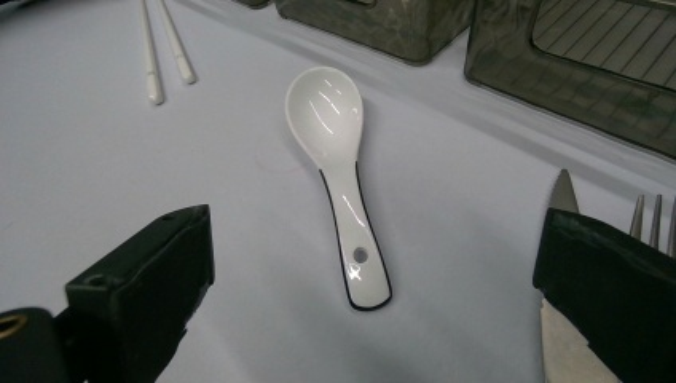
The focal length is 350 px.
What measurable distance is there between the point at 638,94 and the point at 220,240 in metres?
0.20

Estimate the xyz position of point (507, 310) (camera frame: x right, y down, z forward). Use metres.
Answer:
(0.062, 0.043, 0.126)

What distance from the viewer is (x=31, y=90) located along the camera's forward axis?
286 millimetres

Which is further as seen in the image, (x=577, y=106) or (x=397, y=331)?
(x=577, y=106)

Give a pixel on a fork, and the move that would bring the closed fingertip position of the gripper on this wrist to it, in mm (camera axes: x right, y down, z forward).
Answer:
[657,214], offset (119, 3, 26)

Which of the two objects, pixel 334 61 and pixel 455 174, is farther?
pixel 334 61

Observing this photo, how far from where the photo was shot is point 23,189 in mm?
211

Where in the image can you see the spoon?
(340, 160)

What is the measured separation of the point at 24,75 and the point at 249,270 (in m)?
0.31

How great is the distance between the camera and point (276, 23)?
0.943ft

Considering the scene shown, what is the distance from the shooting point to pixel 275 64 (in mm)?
249

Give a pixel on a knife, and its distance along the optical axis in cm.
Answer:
(563, 192), 15.1 cm

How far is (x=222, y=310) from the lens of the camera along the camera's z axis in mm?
144

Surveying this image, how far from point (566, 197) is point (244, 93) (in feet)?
0.64

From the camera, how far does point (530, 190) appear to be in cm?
15.4

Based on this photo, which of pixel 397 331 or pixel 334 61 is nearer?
pixel 397 331

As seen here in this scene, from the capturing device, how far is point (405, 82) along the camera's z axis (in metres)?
0.21

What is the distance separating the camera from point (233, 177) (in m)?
0.19

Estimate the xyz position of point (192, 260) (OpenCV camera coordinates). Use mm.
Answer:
(-32, 15, 75)

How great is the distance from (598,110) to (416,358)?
0.14 meters
